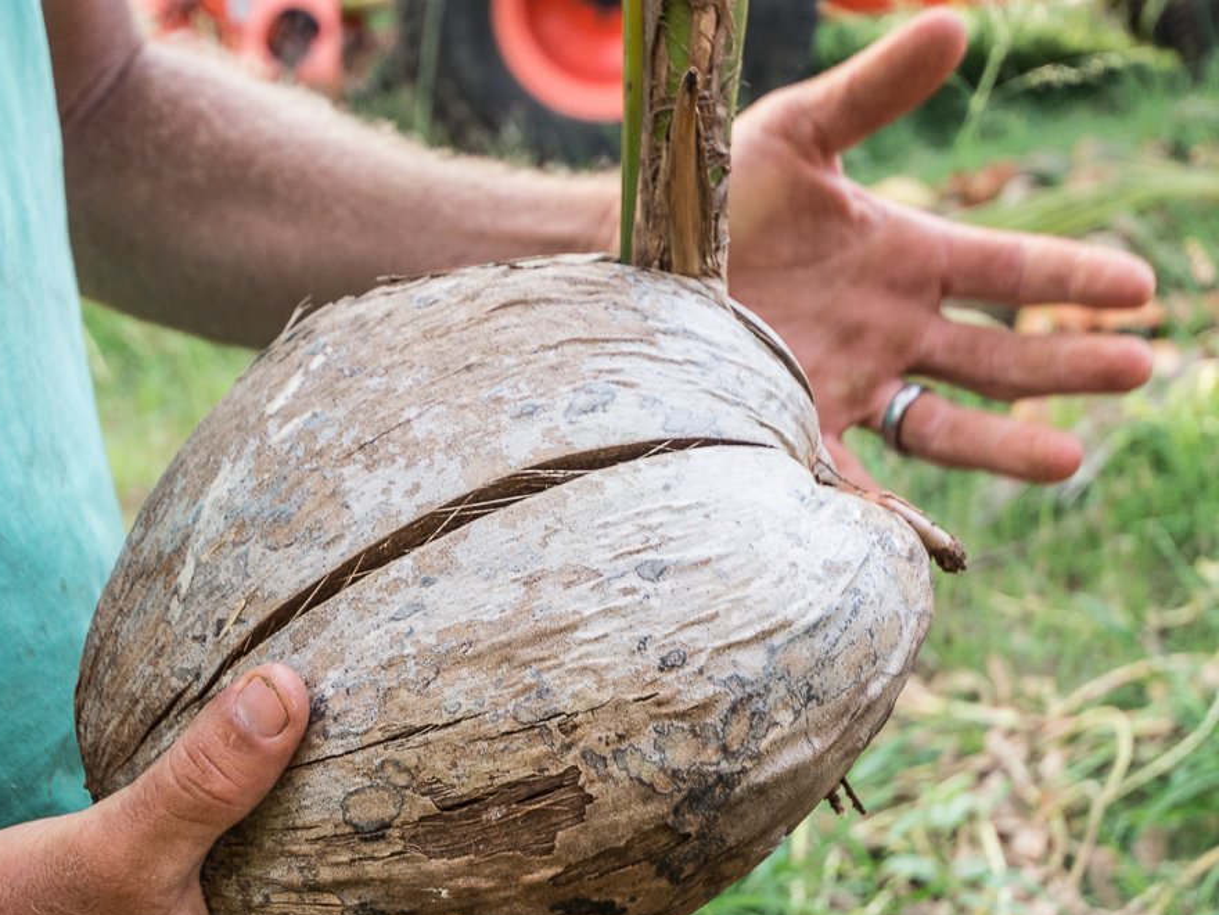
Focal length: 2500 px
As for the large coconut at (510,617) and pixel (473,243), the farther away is pixel (473,243).
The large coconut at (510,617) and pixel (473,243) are 0.325 meters apart.
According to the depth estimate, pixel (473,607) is 0.673 meters from the camera.
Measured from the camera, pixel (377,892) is 0.681 meters away.
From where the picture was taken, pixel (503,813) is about 0.668 meters away.
